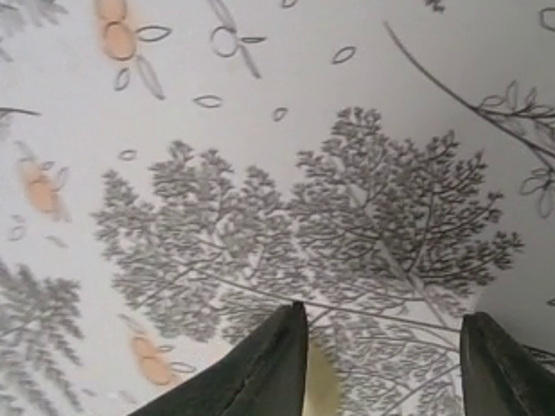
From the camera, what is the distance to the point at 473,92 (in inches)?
4.99

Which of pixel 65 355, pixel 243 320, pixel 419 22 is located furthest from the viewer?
pixel 65 355

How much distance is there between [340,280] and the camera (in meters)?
0.162

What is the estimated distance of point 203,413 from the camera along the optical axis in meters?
0.090

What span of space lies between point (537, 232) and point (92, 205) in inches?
4.89

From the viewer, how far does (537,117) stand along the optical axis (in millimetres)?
121

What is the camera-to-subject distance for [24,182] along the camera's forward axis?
21.8 cm

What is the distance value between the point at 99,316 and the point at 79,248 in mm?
22

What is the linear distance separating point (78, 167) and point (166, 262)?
0.115ft

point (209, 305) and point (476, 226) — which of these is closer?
point (476, 226)

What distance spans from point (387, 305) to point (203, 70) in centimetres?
6.7

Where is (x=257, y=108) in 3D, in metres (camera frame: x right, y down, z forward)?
(-0.004, -0.022, 0.158)

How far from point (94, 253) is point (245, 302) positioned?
2.10 inches

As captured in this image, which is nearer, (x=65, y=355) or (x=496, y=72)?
(x=496, y=72)

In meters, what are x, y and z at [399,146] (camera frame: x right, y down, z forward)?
(0.025, -0.012, 0.140)

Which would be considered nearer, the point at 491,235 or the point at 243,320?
the point at 491,235

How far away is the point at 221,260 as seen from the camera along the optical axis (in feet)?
0.597

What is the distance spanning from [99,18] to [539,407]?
136mm

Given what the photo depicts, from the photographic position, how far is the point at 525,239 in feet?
0.429

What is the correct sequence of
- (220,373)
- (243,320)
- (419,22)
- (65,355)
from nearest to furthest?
(220,373) < (419,22) < (243,320) < (65,355)

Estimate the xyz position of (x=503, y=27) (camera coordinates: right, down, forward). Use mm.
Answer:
(39, -32, 119)

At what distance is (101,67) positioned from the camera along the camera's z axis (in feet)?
0.595

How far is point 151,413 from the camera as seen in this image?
9.2 cm
